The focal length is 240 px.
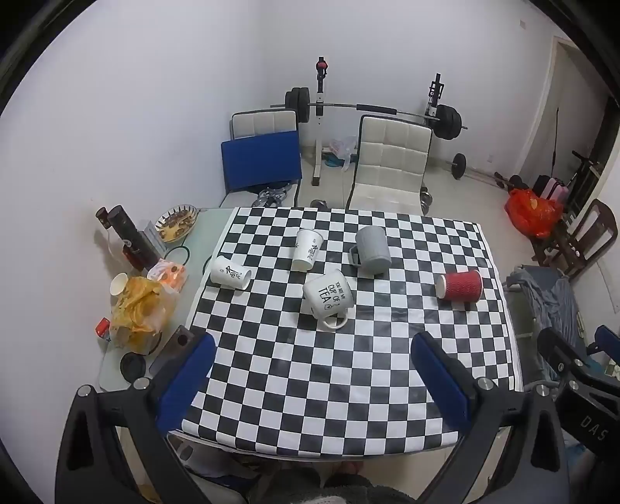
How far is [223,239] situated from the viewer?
710 mm

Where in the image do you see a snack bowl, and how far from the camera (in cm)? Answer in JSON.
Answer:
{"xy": [176, 223], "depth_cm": 74.7}

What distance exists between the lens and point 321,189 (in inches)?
79.44

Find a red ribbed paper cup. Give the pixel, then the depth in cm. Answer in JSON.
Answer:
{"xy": [460, 285], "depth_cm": 51.7}

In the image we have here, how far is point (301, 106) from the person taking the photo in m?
1.63

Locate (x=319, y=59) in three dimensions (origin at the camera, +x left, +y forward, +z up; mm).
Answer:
(-64, 1406, 1634)

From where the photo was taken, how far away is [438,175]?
2.22 meters

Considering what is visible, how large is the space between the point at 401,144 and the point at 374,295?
97.5cm

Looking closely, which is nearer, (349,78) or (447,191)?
(349,78)

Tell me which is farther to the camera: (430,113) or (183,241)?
(430,113)

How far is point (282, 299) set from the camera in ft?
1.92

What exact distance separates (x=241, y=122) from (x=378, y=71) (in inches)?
54.68

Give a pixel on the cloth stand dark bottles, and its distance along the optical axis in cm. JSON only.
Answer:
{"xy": [130, 237], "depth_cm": 48.9}

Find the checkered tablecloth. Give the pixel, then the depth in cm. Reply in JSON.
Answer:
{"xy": [349, 388], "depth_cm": 45.4}

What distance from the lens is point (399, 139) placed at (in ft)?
3.67

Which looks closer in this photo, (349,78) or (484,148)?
(349,78)

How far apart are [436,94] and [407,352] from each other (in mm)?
2091

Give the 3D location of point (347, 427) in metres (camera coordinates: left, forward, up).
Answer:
(-0.074, 0.402, -0.338)

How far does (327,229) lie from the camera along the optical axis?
723 mm

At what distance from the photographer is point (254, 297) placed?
0.59 meters

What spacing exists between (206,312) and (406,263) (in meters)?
0.56

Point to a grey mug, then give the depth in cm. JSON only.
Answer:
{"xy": [372, 245], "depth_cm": 58.5}
